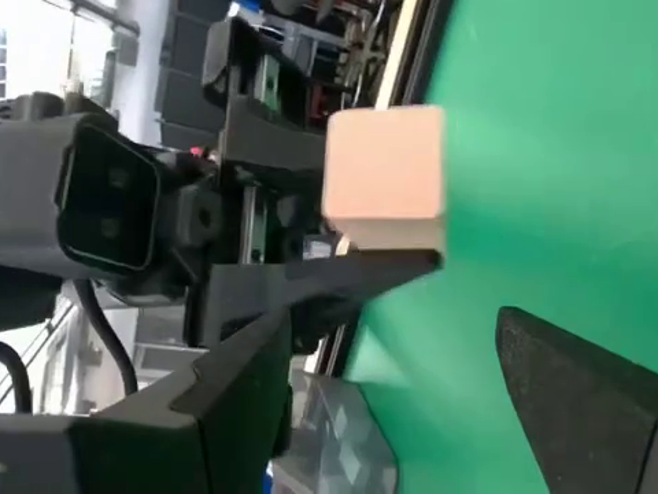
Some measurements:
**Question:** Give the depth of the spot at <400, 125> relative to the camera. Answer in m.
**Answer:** Approximately 0.110 metres.

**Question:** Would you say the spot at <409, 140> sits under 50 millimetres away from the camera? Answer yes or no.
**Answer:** no

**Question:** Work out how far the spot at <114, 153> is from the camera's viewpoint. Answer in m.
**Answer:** 0.157 metres from the camera.

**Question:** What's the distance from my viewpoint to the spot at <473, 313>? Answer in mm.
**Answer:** It's about 347 millimetres away.

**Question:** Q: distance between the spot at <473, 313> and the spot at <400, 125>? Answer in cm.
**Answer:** Around 27.0 centimetres.

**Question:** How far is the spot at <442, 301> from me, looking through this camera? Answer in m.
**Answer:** That's 0.399 metres.

